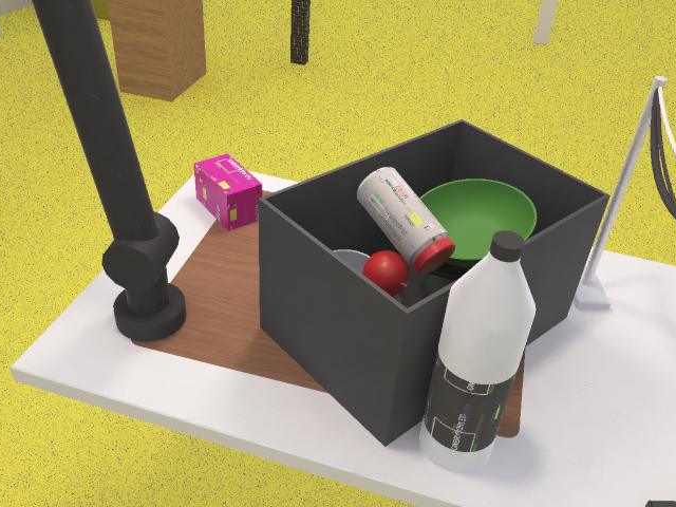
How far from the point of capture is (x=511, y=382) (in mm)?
745

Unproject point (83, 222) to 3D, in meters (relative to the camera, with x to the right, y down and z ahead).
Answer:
(-0.857, -0.105, 2.338)

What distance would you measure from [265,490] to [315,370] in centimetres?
78.6

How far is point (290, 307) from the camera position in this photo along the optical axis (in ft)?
2.935

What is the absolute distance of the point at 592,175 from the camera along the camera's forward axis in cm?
279.2

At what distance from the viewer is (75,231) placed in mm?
2294

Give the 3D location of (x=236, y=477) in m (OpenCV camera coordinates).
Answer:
(-0.235, 0.518, 1.598)

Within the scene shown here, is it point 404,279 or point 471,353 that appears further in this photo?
point 404,279

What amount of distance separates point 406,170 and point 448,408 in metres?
0.392

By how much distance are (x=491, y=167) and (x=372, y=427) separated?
438mm

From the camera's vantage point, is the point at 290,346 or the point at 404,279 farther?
the point at 290,346

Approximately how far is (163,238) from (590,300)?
2.102 ft

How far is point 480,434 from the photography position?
0.775 metres

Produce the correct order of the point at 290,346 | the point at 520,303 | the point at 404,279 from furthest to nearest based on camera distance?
the point at 290,346, the point at 404,279, the point at 520,303

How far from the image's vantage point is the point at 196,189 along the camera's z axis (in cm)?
122.0

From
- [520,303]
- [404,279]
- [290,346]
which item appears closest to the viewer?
[520,303]

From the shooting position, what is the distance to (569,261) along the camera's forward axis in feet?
3.066

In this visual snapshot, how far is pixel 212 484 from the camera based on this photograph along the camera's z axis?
1581 mm

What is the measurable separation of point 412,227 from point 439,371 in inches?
7.24

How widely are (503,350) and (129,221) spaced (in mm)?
472

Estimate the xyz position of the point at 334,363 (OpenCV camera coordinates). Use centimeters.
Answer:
(-0.5, 13.7, 86.1)

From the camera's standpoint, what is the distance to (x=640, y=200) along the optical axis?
105.02 inches
